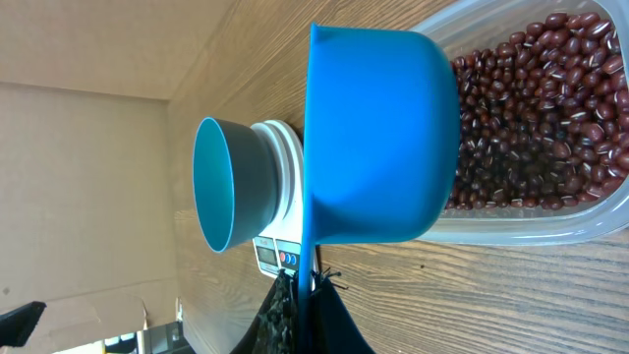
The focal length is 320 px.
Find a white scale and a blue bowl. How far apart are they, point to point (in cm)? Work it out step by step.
White scale: pixel (278, 241), depth ≈ 43.2 cm
Blue bowl: pixel (234, 178), depth ≈ 32.6 cm
Difference in the image plane ≈ 9.2 cm
Depth difference = 43.2 - 32.6 = 10.6 cm
Total distance = √(difference in the image plane² + depth difference²) = √(9.2² + 10.6²) = 14.0 cm
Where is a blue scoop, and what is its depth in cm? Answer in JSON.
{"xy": [380, 138], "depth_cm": 8.9}
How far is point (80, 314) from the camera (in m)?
0.95
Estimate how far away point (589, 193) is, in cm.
13.8
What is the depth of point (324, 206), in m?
0.09
